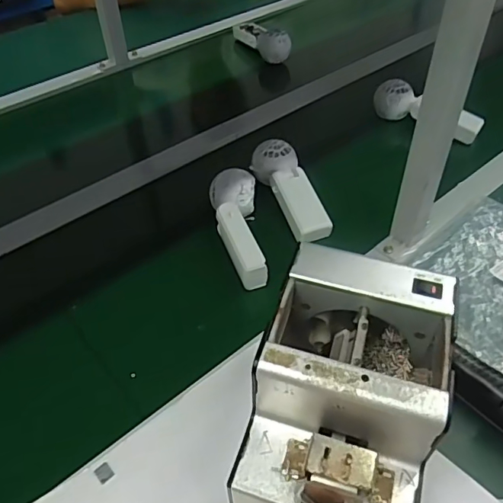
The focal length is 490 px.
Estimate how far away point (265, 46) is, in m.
0.976
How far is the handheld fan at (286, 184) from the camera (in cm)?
64.8
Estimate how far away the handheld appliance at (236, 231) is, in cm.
59.2
